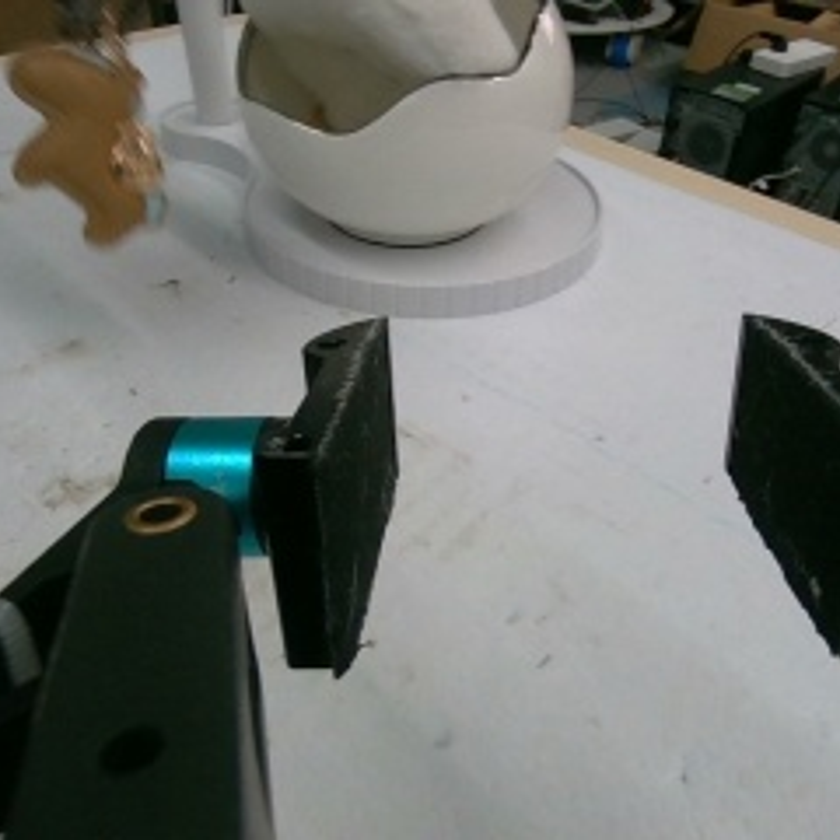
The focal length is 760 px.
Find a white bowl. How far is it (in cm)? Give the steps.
Pixel: (414, 180)
Opposite edges: (275, 181), (569, 103)
Size in the image = sqrt((569 - 275)**2 + (181 - 103)**2) = 304 px
Actual size ~ 11.9 cm
Distance = focal length * actual size / size in the image = 760 * 11.9 / 304 = 29.8 cm
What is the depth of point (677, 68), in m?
2.79
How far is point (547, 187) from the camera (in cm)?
37.5
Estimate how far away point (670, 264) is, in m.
0.35
